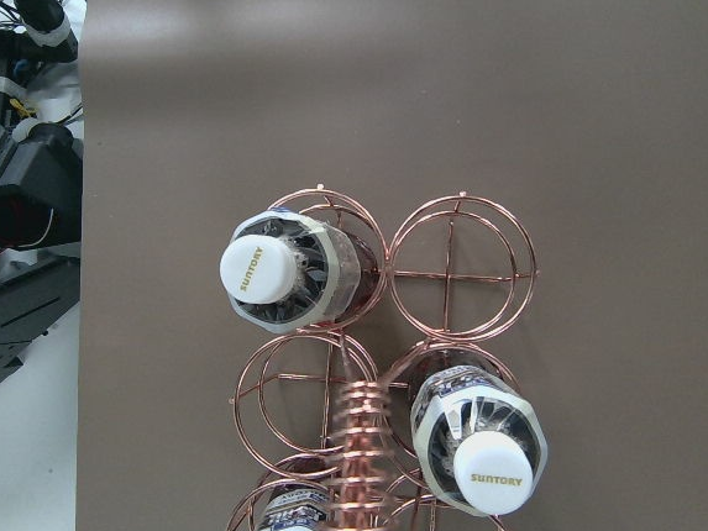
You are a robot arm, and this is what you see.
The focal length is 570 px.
1. The spot at pixel (155, 489) is less than 90 centimetres from camera, true? (yes/no)
yes
2. Check: the spot at pixel (227, 403) nearer than 20 centimetres to camera? (yes/no)
no
3. More than 30 centimetres between the camera and the spot at pixel (66, 140)? (yes/no)
yes
